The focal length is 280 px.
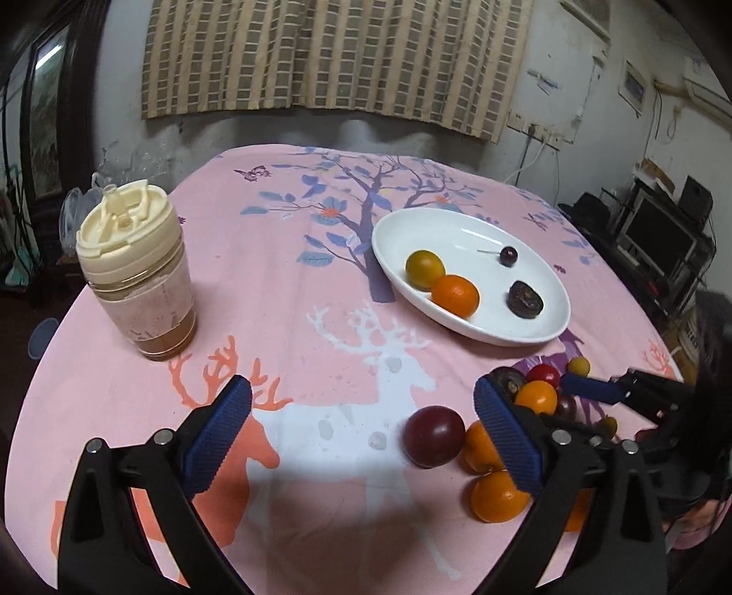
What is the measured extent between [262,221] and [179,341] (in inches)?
7.96

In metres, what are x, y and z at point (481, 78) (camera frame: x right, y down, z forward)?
(0.430, -0.809, 0.710)

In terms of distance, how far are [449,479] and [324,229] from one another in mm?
311

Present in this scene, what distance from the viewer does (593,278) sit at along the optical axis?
0.397 meters

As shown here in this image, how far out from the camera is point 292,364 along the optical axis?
206 mm

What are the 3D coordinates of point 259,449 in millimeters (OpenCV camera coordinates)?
(-66, 95, 154)

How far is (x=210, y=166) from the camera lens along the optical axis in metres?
0.453

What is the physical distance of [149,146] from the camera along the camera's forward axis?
0.823 meters

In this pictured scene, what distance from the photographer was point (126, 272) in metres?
0.122

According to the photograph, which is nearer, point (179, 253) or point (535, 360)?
point (179, 253)

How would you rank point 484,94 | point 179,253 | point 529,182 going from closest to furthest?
1. point 179,253
2. point 484,94
3. point 529,182

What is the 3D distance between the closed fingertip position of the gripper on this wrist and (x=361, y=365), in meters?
0.088

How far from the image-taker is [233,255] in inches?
11.15

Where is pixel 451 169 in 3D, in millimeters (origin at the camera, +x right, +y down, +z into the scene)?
(233, -344, 652)

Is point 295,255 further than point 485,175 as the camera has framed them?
No

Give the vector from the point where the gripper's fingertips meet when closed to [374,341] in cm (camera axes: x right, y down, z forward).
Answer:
(1.0, -0.1, 10.4)

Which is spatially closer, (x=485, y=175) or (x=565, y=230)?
(x=565, y=230)

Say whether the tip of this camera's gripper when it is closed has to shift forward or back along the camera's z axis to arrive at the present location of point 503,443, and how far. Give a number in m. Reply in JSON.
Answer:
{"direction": "back", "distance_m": 0.051}

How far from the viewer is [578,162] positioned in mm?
981

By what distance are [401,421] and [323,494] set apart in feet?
0.250

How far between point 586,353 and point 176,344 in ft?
1.420

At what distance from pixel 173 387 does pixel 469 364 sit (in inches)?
9.60

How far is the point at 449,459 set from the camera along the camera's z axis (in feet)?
0.487

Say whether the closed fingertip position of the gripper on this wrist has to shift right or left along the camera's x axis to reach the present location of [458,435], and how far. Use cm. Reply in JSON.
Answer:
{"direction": "right", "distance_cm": 5.8}

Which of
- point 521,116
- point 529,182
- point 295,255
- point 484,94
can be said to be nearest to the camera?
point 295,255

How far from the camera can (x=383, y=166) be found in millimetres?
562

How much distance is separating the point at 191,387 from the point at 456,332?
0.232 m
